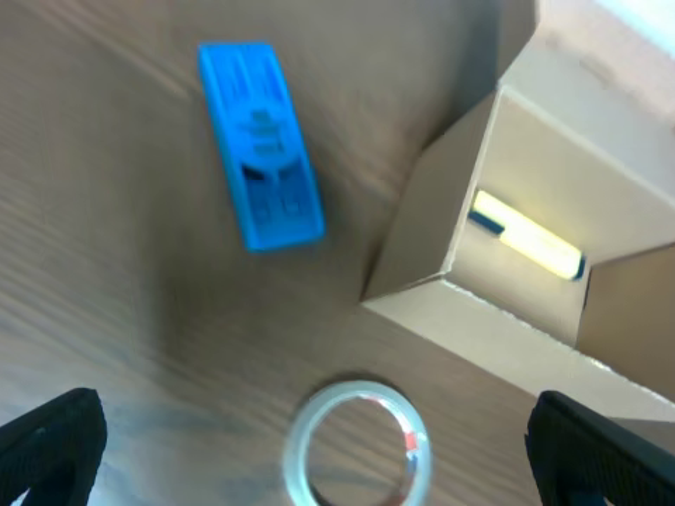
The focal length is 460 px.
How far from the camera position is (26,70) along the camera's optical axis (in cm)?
27.1

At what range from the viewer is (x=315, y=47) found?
359 mm

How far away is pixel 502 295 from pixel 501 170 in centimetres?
9.6

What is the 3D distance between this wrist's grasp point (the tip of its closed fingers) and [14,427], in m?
0.053

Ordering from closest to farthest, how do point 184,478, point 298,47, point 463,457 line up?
1. point 184,478
2. point 463,457
3. point 298,47

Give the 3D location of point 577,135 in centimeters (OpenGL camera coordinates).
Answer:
(15.4, 7.6, -30.2)

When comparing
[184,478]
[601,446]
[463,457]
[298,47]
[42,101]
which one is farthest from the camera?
[298,47]

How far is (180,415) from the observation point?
25.6 cm

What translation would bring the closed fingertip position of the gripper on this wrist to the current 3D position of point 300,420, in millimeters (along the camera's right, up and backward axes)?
(-16, -67, -177)

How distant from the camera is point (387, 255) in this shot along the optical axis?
319 millimetres

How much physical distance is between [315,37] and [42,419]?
0.351 meters

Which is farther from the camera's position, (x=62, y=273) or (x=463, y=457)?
(x=463, y=457)

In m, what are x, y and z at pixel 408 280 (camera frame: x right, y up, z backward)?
(0.040, -0.016, -0.260)

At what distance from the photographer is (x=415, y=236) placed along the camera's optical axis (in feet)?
0.936

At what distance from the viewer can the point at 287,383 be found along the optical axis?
284mm

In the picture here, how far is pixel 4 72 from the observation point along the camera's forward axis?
26.6 cm

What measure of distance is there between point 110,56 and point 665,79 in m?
0.421

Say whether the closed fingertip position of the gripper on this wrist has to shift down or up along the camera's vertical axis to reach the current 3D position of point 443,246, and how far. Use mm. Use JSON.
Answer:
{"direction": "up", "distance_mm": 37}

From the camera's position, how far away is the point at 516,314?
36.3 centimetres

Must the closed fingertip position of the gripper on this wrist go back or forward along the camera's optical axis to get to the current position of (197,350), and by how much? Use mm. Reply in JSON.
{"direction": "forward", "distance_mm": 174}

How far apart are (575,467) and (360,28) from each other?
0.375 meters

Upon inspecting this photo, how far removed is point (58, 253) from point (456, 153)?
244 mm

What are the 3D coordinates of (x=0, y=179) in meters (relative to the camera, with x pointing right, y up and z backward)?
(-0.194, 0.043, -0.251)

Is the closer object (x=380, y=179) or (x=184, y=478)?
(x=184, y=478)

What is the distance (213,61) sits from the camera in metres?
0.298

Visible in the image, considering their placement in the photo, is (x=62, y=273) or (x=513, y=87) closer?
(x=62, y=273)

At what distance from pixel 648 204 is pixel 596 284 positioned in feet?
0.283
